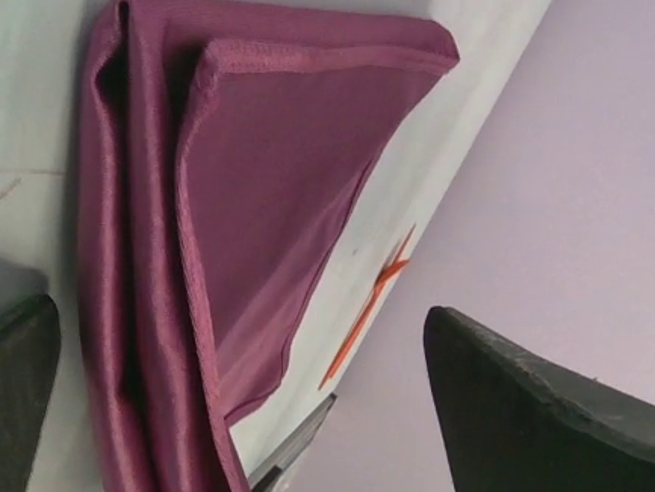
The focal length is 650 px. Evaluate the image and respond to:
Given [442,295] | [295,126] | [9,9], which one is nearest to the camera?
[9,9]

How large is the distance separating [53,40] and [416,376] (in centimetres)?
83.2

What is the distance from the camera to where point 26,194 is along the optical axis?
121 mm

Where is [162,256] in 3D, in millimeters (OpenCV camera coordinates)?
(-33, 2, 128)

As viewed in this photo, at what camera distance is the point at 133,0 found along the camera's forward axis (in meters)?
0.115

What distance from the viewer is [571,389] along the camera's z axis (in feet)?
0.323

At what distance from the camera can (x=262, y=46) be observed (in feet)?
0.526

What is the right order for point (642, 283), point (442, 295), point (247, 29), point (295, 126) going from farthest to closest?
point (442, 295) > point (642, 283) > point (295, 126) > point (247, 29)

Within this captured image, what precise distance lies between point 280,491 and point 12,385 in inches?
35.32

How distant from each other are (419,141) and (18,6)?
39.9 cm

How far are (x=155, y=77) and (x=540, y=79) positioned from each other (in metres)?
0.773

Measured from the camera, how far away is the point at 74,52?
0.114 m

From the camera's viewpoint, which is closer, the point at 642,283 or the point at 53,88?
the point at 53,88

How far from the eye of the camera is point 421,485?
909 mm

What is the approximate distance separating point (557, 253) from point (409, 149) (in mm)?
445

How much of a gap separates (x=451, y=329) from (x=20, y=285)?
91mm

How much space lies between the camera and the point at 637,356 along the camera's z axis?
0.817 m

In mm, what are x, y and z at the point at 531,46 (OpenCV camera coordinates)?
(244, -243, 821)

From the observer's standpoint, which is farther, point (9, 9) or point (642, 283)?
point (642, 283)

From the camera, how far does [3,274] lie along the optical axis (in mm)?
127

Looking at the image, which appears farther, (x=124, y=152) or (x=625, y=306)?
(x=625, y=306)

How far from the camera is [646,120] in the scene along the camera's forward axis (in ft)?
2.596

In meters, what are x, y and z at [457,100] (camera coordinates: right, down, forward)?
(0.100, -0.115, 0.528)
